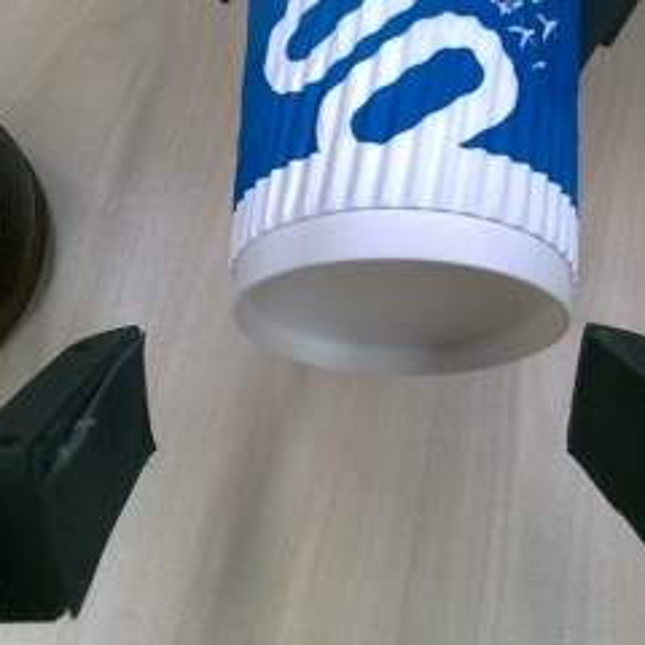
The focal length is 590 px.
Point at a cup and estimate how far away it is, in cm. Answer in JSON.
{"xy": [404, 216], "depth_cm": 7.8}
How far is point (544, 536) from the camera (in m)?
0.166
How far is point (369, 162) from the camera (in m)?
0.080
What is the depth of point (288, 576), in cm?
15.7
